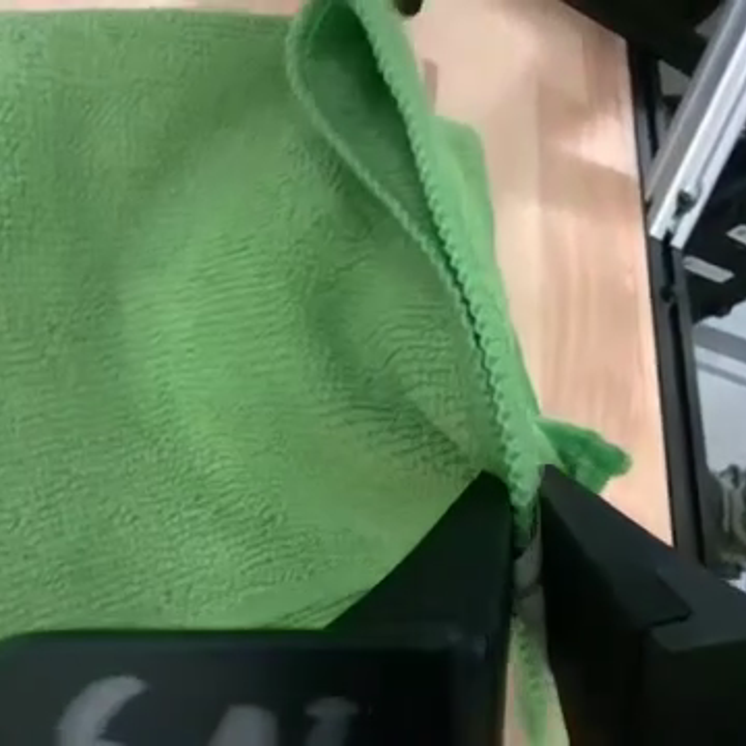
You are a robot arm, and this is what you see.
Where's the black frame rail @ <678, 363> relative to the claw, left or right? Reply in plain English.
My answer: right.
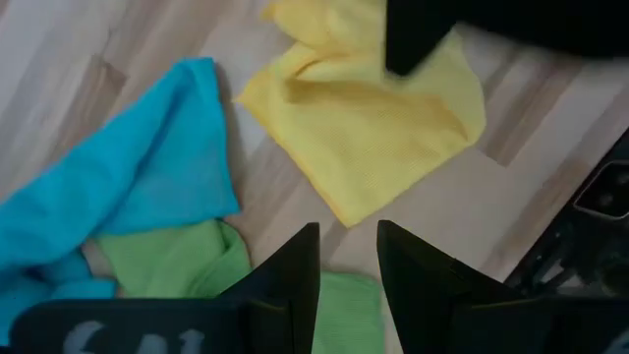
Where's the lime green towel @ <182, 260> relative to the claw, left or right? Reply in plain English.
My answer: left.
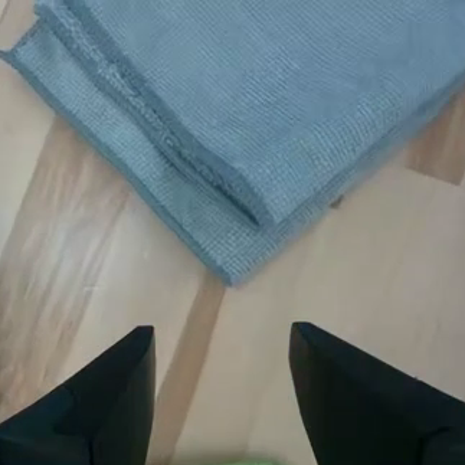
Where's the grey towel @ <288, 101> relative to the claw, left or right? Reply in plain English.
My answer: right.
